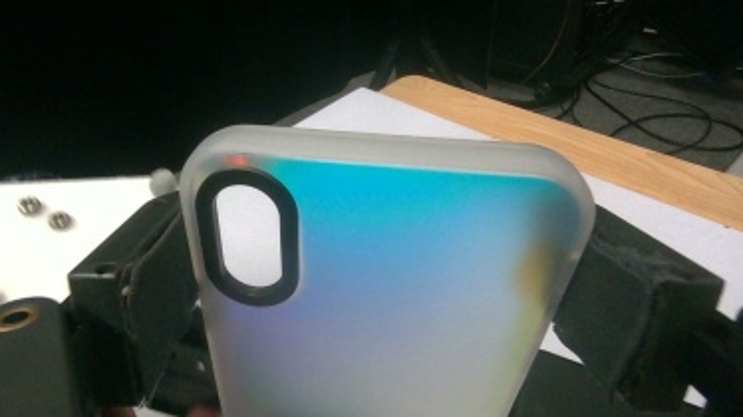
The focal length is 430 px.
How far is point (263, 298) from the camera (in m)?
0.083
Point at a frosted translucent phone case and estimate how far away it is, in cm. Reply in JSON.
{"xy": [388, 340], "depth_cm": 8.6}
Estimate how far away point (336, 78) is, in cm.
150.4
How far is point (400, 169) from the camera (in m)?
0.068
